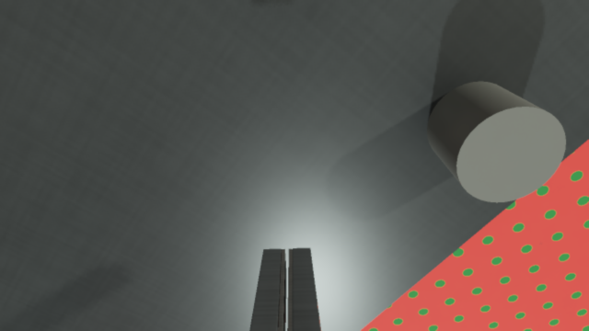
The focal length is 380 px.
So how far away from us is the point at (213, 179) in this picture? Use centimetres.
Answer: The camera is 19.2 centimetres from the point at (213, 179).
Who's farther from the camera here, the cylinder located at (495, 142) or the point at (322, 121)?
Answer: That would be the point at (322, 121).
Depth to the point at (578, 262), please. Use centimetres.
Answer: Looks like 22.2 centimetres.
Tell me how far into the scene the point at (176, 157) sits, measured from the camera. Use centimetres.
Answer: Roughly 18.6 centimetres from the viewpoint.
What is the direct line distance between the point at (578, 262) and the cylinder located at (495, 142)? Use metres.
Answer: ~0.137 metres
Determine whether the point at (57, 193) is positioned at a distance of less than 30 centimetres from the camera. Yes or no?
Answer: yes
